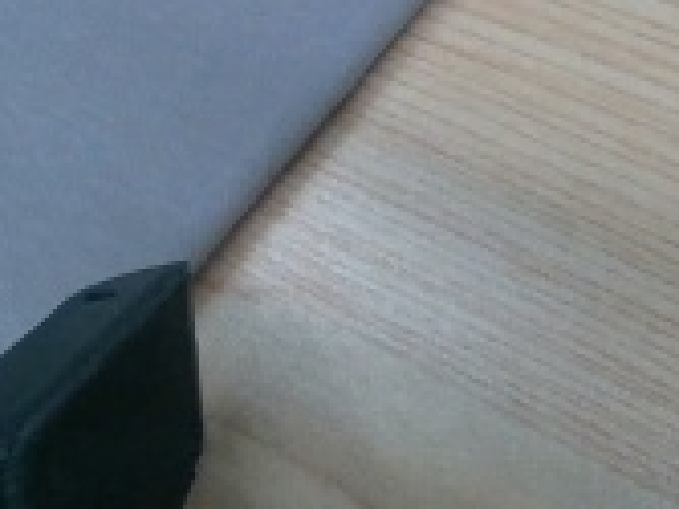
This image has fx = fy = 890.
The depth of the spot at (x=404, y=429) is 0.102 m.
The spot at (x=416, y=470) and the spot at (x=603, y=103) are 0.058 m apart.
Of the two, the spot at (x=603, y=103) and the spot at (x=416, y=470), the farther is the spot at (x=603, y=103).
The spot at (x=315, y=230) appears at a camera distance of 0.117 m.
